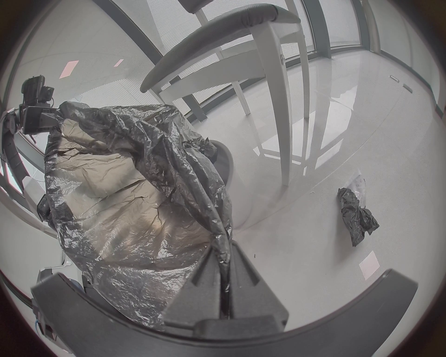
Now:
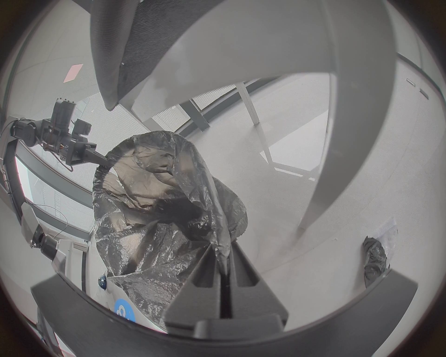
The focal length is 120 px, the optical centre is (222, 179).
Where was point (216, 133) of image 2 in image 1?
[214, 122]
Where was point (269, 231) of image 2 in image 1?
[259, 190]
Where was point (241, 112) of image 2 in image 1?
[234, 106]
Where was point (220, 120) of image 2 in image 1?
[216, 112]
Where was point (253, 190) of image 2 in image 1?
[245, 162]
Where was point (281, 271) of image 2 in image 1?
[272, 219]
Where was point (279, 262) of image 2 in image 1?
[269, 213]
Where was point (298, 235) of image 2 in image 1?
[282, 191]
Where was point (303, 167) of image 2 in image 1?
hidden
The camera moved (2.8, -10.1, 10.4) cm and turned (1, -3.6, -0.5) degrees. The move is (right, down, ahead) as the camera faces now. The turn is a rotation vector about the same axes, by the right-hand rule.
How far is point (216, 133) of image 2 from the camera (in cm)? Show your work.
In image 1: (214, 122)
Lens distortion: small
Without the rotation = (214, 122) rotated by (-1, 3.6, 0.5) degrees = (222, 125)
Shift in y = 125 - 133 = -8 px, too small to triangulate
Depth by eye ≈ 68.4 cm
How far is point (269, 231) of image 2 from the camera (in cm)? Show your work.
In image 1: (259, 190)
Lens distortion: too large to triangulate
Depth by eye ≈ 32.0 cm
